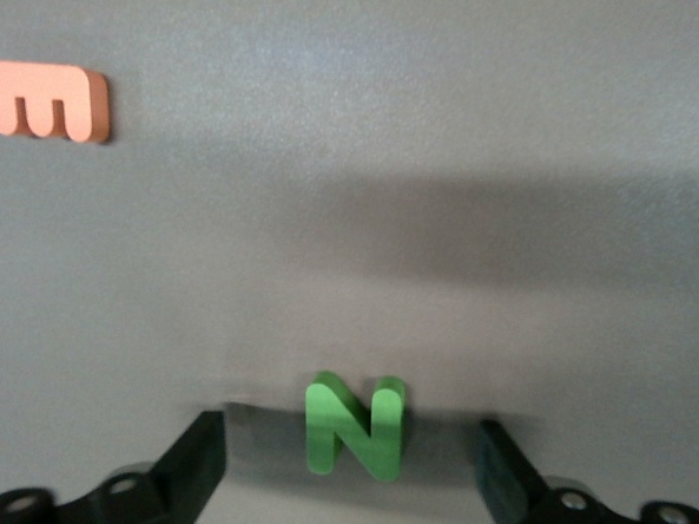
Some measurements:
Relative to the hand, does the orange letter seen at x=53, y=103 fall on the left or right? left
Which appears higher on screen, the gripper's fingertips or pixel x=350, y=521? the gripper's fingertips
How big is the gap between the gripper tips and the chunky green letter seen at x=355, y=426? 28 millimetres
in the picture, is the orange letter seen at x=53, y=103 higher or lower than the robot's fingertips higher
